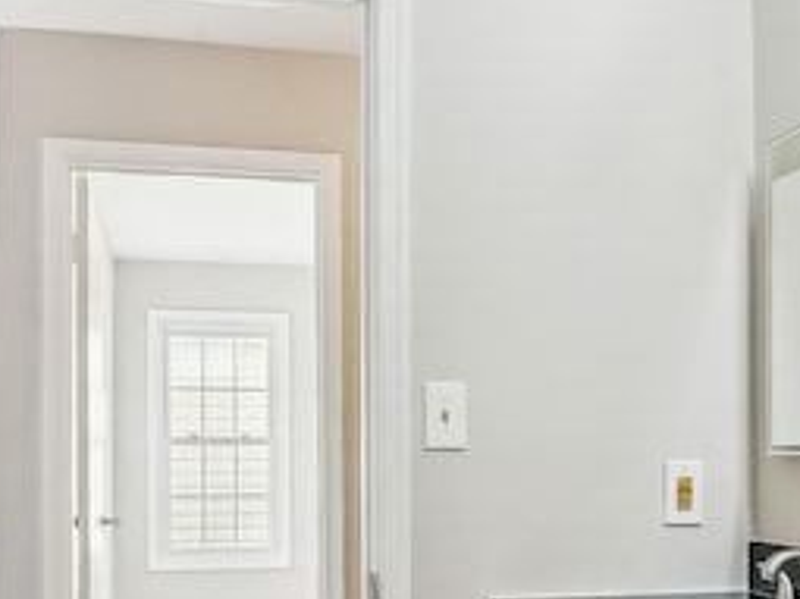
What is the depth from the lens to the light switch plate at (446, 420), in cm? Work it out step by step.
Edge pixels: (446, 380), (445, 451)
Real size across the view ≈ 13.9 cm
Apparent size = √((446 − 445)² + (451 − 380)²) = 71 px
Focal length ≈ 940 px
Distance from the camera = focal length × real size ÷ apparent size = 940 × 13.9 ÷ 71 = 184.0 cm
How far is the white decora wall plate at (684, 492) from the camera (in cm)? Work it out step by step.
Edge pixels: (684, 459), (684, 526)
Real size across the view ≈ 14.0 cm
Apparent size = 526 − 459 = 67 px
Distance from the camera = focal length × real size ÷ apparent size = 940 × 14.0 ÷ 67 = 196.4 cm
